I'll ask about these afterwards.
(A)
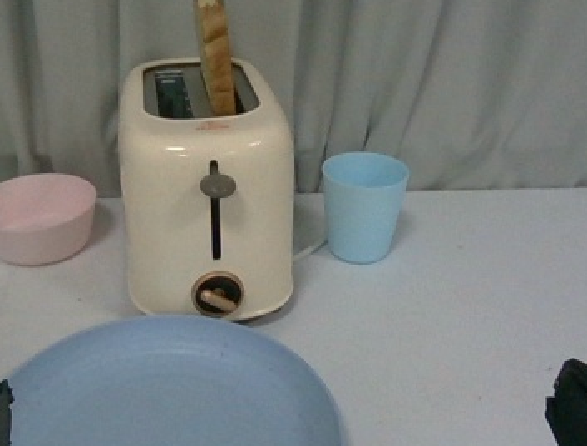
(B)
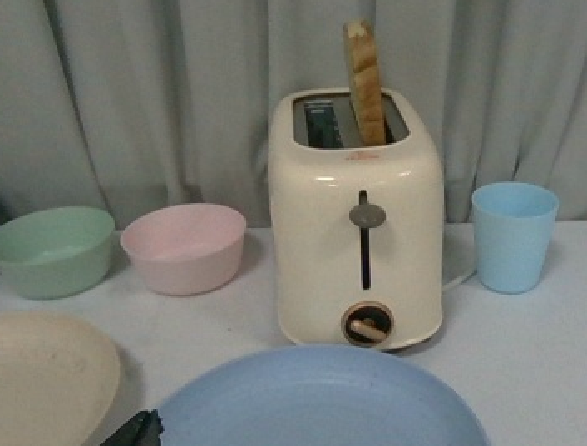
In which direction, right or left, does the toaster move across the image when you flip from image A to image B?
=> right
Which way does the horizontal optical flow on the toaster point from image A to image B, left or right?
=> right
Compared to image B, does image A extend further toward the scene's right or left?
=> right
